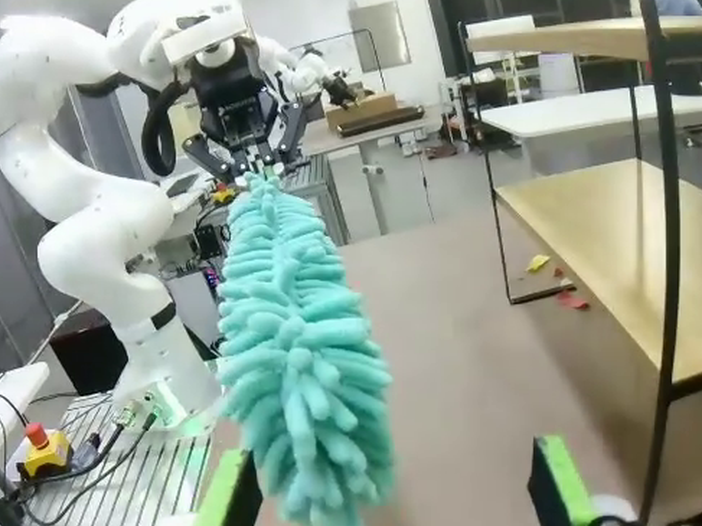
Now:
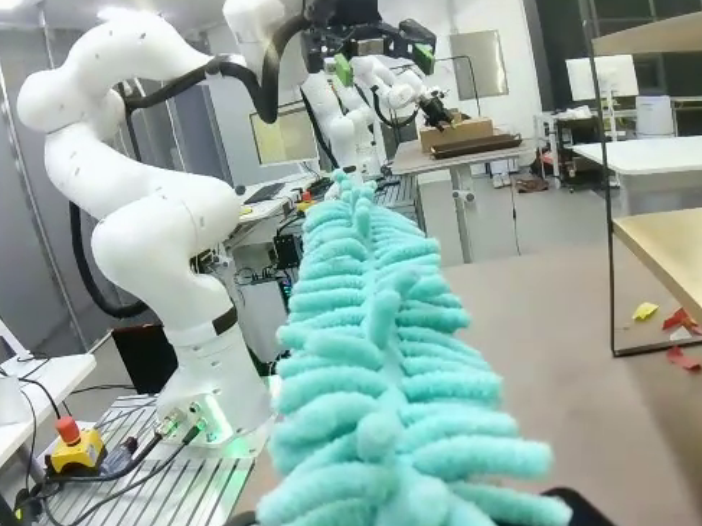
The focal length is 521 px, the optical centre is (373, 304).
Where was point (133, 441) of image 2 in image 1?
[95, 437]
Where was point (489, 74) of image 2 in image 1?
[391, 45]
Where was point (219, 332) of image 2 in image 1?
[159, 326]
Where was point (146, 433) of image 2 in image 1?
[106, 427]
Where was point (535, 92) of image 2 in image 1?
[438, 60]
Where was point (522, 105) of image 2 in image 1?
[426, 73]
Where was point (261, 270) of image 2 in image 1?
[185, 262]
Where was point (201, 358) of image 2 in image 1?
[148, 349]
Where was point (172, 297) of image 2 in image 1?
[114, 299]
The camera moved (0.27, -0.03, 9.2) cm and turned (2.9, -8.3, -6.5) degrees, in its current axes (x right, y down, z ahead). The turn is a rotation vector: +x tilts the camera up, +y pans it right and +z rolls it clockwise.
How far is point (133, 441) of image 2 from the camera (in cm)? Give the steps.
Same point in image 1: (95, 437)
Lens distortion: too large to triangulate
Depth by eye ≈ 82.8 cm
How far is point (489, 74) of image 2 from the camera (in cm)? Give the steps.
Same point in image 1: (391, 45)
Lens distortion: too large to triangulate
Depth by eye ≈ 543.2 cm
